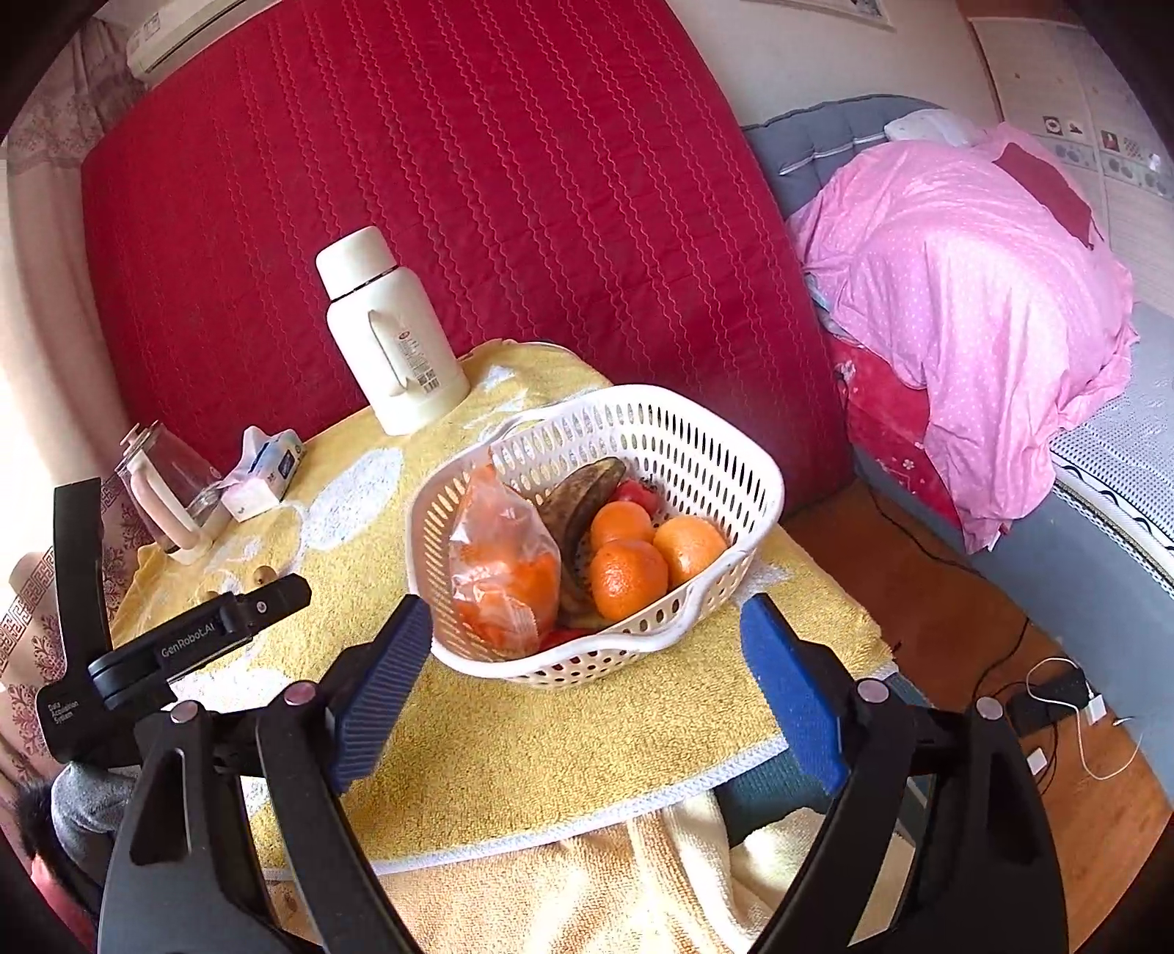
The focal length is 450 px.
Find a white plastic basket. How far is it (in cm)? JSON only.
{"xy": [703, 465], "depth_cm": 23.7}
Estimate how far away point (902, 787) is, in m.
0.05
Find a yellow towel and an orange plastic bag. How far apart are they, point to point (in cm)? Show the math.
Yellow towel: at (486, 763), depth: about 17.9 cm
Orange plastic bag: at (503, 555), depth: about 18.2 cm
Offset across the image: about 10.3 cm
Depth offset = 18.2 - 17.9 = 0.3 cm
Distance = sqrt(offset across the image^2 + depth offset^2) = sqrt(10.3^2 + 0.3^2) = 10.3 cm
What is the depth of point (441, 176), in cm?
76.2
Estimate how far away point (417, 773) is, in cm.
18.3
